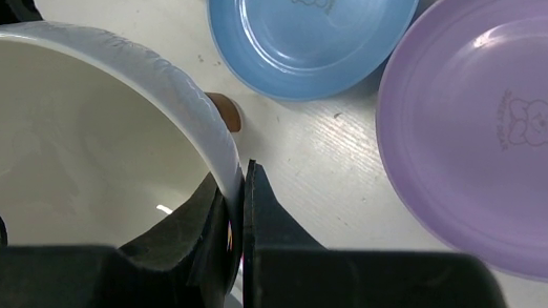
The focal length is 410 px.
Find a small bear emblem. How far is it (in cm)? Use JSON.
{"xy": [540, 123], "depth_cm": 27.1}
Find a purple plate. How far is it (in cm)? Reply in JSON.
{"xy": [479, 109], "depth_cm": 29.1}
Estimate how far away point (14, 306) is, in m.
0.03
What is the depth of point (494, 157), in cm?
28.5
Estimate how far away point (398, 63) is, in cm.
30.2
